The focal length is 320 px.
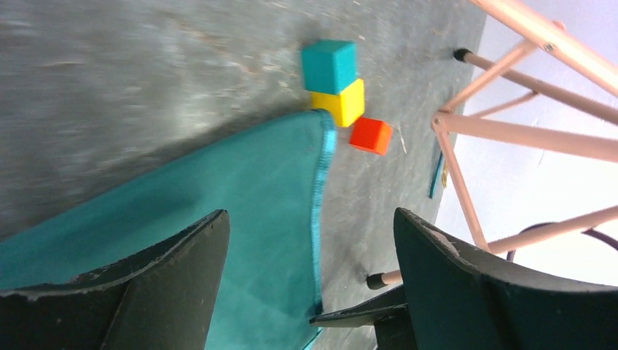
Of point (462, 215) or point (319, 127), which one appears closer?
point (319, 127)

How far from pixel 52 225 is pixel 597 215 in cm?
36.9

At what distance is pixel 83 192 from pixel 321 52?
136 mm

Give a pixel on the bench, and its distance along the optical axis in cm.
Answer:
(528,135), 28.5 cm

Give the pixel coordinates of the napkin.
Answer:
(240, 189)

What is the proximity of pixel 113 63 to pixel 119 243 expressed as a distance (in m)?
0.07

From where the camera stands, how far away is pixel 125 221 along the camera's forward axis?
0.12m

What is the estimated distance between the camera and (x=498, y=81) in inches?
25.71

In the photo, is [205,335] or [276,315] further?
[276,315]

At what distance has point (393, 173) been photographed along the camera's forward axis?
396 mm

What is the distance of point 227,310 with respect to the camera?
0.19 meters

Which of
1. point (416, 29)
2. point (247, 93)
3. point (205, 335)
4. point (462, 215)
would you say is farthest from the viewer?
point (462, 215)

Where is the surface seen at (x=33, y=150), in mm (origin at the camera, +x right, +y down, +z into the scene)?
(-88, -8, 98)

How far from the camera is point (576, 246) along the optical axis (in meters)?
0.63

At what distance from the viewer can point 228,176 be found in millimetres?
163

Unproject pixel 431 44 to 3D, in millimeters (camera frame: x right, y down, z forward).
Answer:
(144, -162, 386)

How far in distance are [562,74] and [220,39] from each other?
2.307 ft

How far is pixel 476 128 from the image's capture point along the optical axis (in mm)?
307

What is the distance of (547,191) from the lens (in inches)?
25.18
